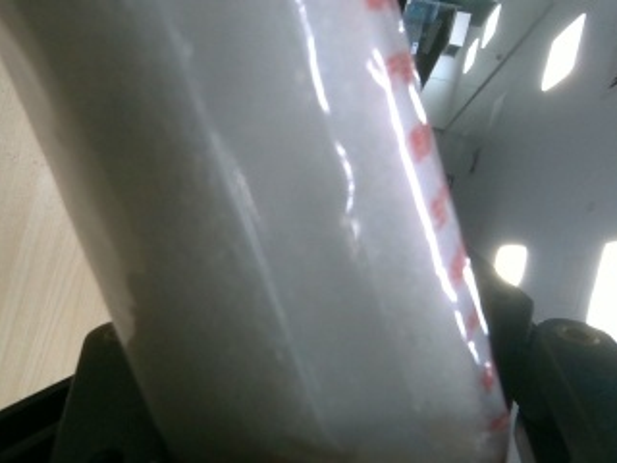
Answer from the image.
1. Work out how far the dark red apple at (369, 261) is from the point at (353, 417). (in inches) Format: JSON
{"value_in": null}
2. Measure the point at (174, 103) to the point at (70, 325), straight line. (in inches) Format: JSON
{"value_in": 11.6}
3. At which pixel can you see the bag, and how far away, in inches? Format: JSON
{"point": [280, 240], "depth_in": 2.2}
